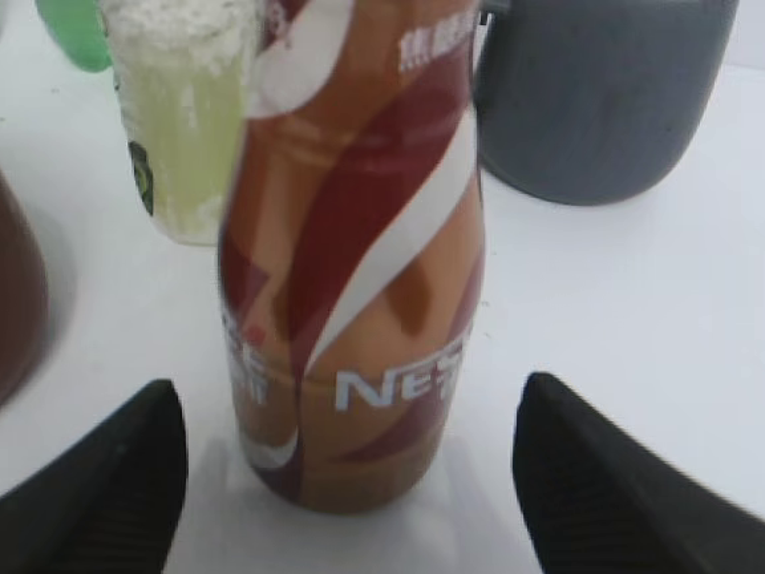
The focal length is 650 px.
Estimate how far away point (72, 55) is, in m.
0.309
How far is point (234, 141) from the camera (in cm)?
20.3
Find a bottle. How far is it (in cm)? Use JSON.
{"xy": [351, 245], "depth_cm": 10.8}
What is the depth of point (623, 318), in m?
0.221
